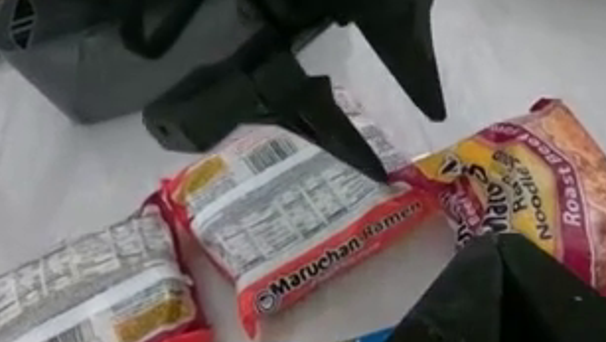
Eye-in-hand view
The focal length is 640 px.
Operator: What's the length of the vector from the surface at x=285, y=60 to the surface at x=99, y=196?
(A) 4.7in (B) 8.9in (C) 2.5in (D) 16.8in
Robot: (B) 8.9in
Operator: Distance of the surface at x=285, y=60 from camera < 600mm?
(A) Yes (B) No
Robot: (A) Yes
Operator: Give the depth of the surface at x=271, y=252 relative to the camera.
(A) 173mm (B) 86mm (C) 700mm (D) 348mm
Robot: (D) 348mm
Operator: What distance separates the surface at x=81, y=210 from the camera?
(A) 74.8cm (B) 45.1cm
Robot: (B) 45.1cm
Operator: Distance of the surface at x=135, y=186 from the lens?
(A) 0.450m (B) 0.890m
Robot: (A) 0.450m
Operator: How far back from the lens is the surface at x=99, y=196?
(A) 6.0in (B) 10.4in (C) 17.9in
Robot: (C) 17.9in
